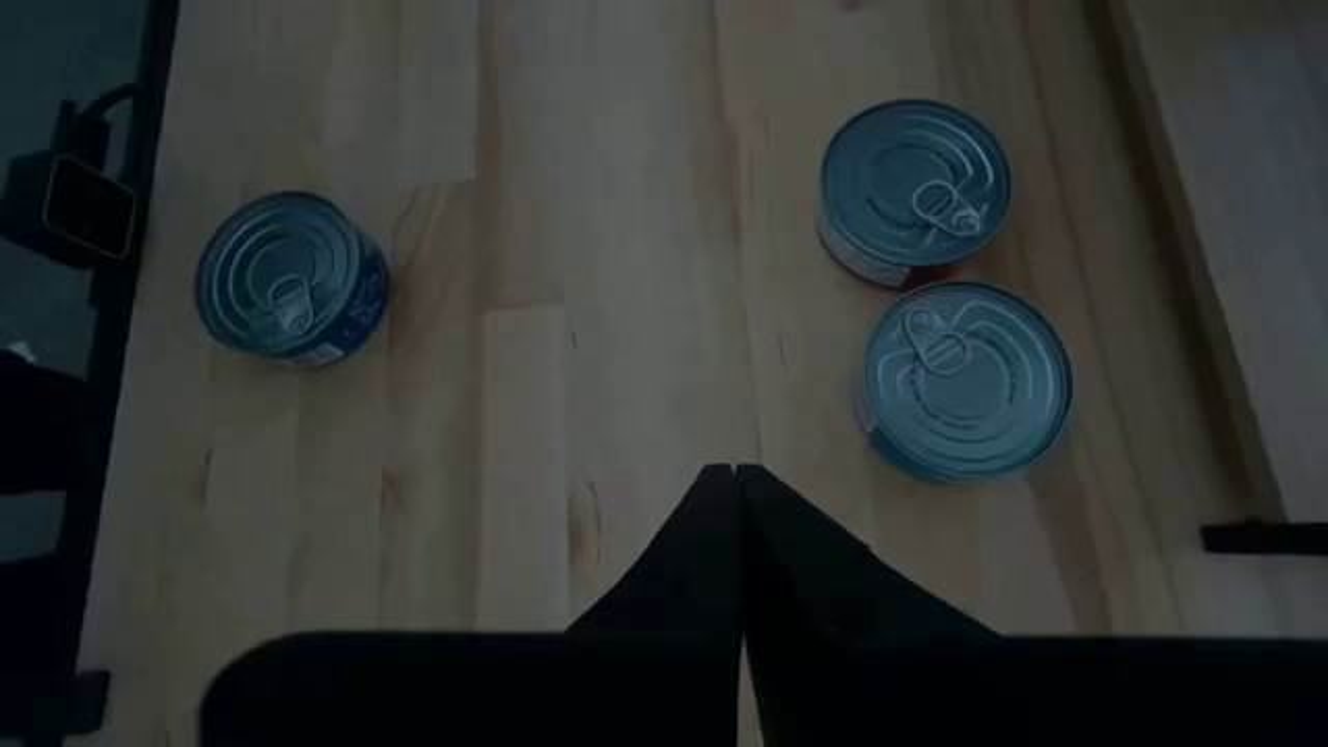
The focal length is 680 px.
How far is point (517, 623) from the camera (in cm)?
30.2
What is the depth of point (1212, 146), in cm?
28.6
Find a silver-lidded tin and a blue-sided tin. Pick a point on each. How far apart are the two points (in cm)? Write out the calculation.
Silver-lidded tin: at (916, 167), depth ≈ 31.0 cm
Blue-sided tin: at (293, 268), depth ≈ 32.8 cm
Offset across the image ≈ 30.1 cm
Depth offset = 32.8 - 31.0 = 1.8 cm
Straight-line distance = √(offset across the image² + depth offset²) = √(30.1² + 1.8²) = 30.2 cm
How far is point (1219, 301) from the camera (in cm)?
26.8
